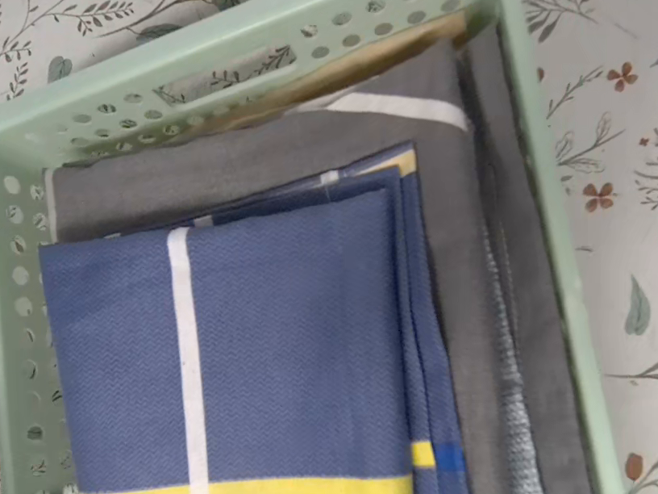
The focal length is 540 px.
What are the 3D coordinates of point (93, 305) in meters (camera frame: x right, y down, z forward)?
(-0.105, 0.026, 0.245)

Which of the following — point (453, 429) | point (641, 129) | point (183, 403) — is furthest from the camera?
point (641, 129)

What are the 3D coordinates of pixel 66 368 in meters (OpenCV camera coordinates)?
(-0.119, 0.053, 0.247)

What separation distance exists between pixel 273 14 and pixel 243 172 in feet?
0.199

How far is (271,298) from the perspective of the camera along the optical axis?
22.1 centimetres

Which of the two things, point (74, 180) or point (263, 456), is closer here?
point (263, 456)

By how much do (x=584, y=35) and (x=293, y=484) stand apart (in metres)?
0.249

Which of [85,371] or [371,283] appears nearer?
[371,283]

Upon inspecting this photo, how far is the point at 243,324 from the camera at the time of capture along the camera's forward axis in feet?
0.732

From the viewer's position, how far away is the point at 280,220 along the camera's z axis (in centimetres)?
22.4

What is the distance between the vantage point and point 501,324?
210 mm

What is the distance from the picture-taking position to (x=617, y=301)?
0.841ft

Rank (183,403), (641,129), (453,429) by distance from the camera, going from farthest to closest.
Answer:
1. (641,129)
2. (183,403)
3. (453,429)

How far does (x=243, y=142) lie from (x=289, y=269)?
65mm

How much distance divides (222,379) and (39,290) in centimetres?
12.3

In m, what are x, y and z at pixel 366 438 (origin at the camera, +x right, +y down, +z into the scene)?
(0.015, 0.070, 0.202)

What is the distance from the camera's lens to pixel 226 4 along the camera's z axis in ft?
1.178

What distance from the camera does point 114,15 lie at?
15.11 inches

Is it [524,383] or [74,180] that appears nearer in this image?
[524,383]

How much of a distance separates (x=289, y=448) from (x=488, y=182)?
131 mm

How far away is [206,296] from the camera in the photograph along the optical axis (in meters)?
0.228

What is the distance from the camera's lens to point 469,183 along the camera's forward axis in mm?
217

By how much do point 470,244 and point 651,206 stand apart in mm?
113
